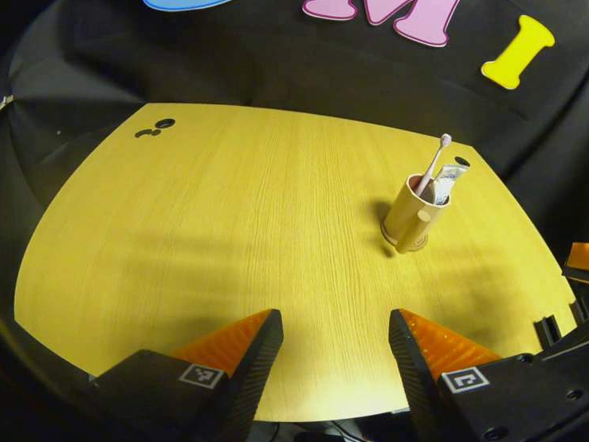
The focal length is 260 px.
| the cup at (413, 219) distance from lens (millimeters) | 316 |
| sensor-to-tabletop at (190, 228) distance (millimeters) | 371 |
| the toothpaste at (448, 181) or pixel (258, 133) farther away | pixel (258, 133) |
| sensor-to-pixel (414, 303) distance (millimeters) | 324 |
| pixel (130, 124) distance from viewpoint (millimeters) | 539 |
